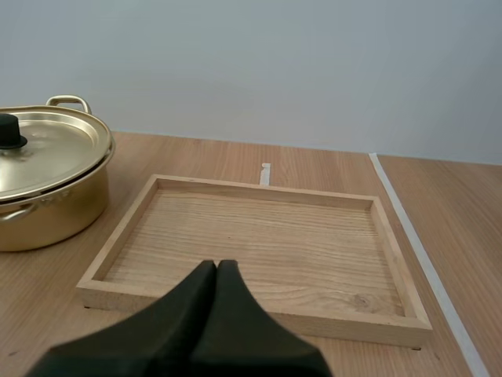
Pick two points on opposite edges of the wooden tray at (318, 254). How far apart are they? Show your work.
Actual size ≈ 25.7 cm
Edges: (109, 238), (409, 274)
Apparent size = √((409 - 109)² + (274 - 238)²) = 302 px
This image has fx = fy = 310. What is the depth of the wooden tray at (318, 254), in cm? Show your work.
Distance from the camera = focal length · actual size / apparent size = 310 · 25.7 / 302 = 26.4 cm
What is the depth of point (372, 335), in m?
0.22
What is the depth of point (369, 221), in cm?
32.7
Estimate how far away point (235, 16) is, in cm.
37.8
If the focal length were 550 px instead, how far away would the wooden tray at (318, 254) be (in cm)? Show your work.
Distance from the camera = focal length · actual size / apparent size = 550 · 25.7 / 302 = 46.8 cm
